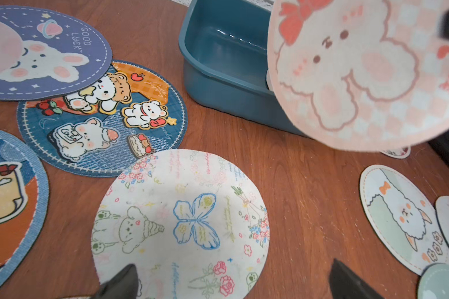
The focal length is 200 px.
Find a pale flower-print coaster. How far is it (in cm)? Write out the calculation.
Pixel: (183, 221)
Edge pixels: (116, 179), (248, 291)
Apparent size = √((248 - 116)² + (291 - 179)²) = 173 px
True size ≈ 17.3 cm
Distance = focal length · true size / apparent size = 200 · 17.3 / 173 = 20.0 cm
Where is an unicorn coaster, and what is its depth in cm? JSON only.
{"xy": [401, 215], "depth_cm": 32.1}
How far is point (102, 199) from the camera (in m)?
0.194
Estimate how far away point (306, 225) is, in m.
0.254
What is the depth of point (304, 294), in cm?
21.0
